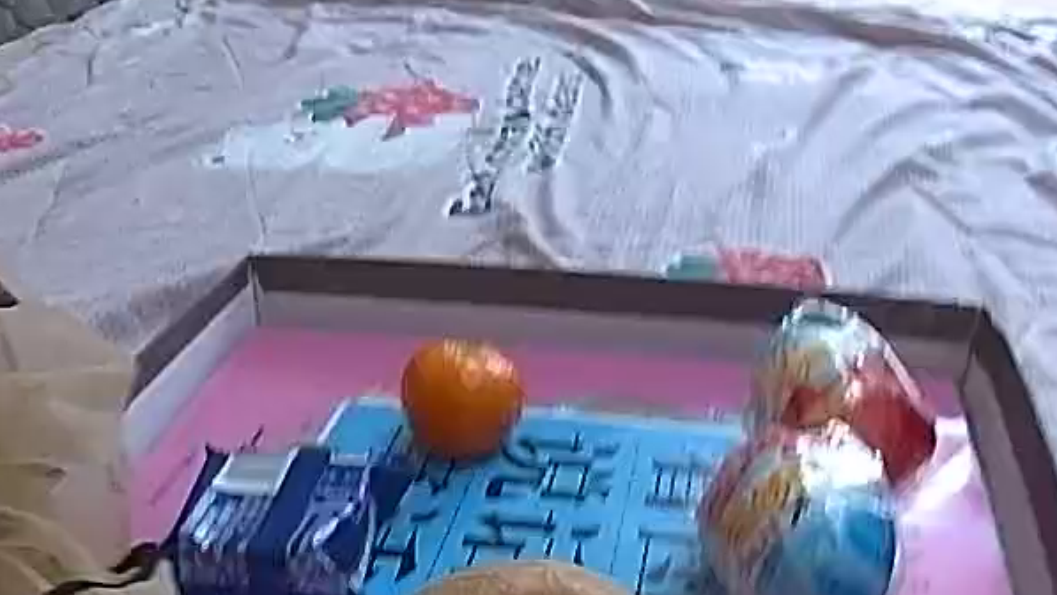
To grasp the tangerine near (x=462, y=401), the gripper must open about 3.9 cm.
